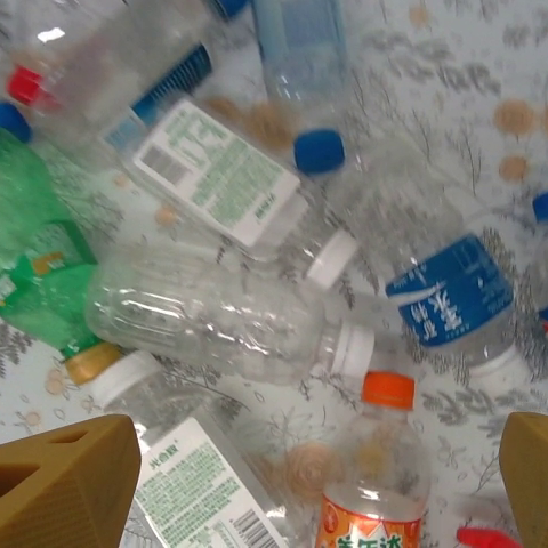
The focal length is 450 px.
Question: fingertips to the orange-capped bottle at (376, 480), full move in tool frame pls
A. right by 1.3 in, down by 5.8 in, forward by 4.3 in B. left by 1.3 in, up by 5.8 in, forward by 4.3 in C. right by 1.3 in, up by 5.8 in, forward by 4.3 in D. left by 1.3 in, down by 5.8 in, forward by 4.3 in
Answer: A. right by 1.3 in, down by 5.8 in, forward by 4.3 in

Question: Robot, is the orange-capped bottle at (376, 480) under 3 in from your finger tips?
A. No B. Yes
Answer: A. No

